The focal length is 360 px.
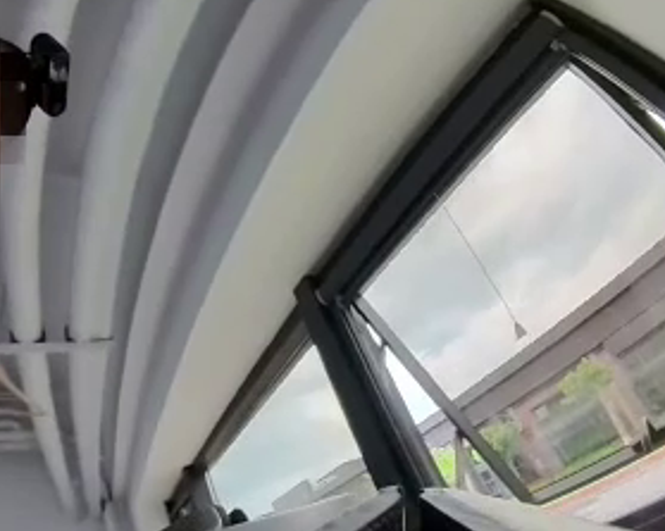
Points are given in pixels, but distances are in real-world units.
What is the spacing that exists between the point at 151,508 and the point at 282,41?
3073mm

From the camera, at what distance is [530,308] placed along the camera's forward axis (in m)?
0.725

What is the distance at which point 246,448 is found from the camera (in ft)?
5.037

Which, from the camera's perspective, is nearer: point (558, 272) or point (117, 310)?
point (558, 272)

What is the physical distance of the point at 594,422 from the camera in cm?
63.8

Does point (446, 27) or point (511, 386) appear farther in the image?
point (511, 386)

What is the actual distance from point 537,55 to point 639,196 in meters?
0.345

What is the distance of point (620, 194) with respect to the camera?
58.2cm

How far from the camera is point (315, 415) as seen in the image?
1.156m

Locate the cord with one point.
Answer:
(482, 282)

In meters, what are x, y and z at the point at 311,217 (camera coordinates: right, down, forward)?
(-0.053, -0.115, 0.877)

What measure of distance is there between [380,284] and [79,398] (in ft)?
4.532

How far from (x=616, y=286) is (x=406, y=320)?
0.526 meters

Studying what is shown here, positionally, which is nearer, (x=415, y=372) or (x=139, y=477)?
(x=415, y=372)

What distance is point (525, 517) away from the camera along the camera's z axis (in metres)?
0.065

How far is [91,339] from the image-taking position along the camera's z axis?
46.33 inches

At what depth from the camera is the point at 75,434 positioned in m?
1.580

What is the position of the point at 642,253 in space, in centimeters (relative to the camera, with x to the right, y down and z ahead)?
(61.7, -4.3, 56.5)
